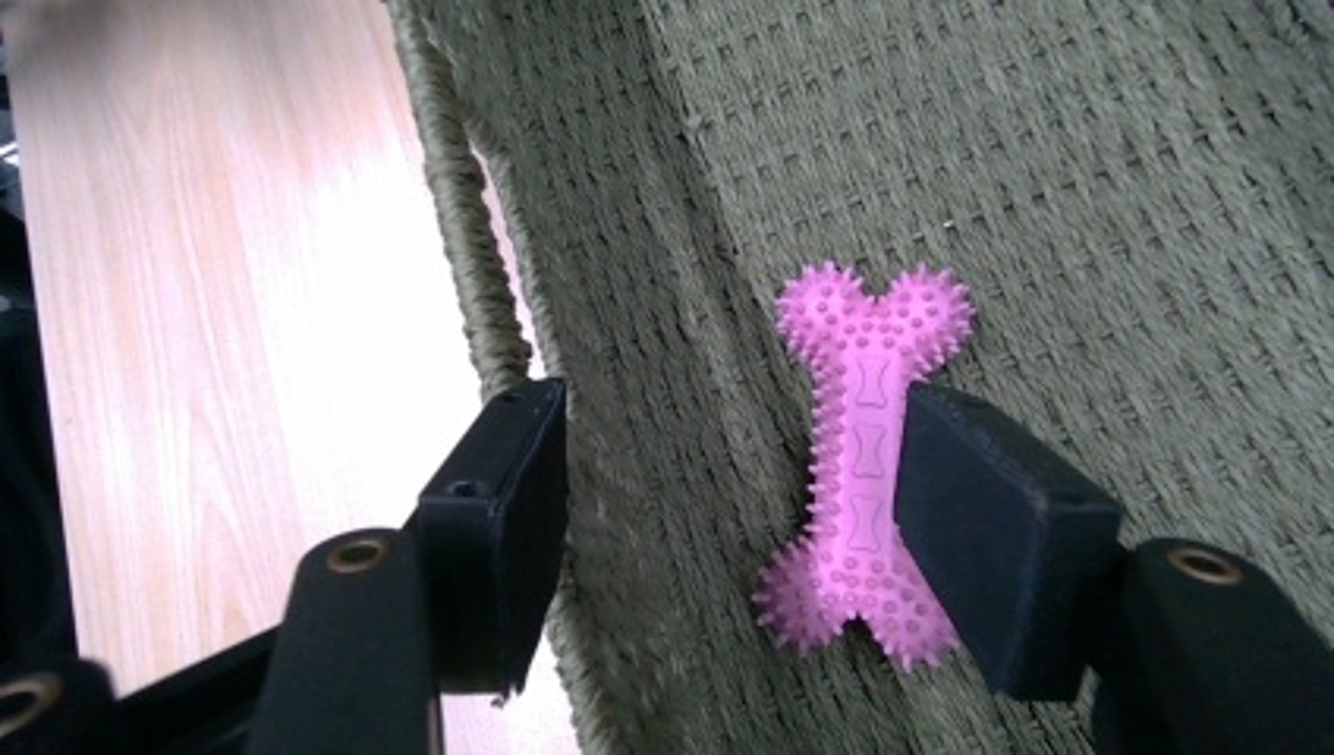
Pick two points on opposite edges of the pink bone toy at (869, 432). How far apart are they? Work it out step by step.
True span ≈ 9.3 cm
Edges: (857, 618), (878, 297)
Apparent span = √((878 - 857)² + (618 - 297)²) = 322 px
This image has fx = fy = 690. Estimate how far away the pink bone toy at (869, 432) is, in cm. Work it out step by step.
Distance = focal length × true span / apparent span = 690 × 9.3 / 322 = 19.9 cm
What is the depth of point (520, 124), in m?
0.257
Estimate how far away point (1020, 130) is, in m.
0.235
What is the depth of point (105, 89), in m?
0.329
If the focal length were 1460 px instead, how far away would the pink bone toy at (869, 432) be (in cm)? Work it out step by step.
Distance = focal length × true span / apparent span = 1460 × 9.3 / 322 = 42.2 cm
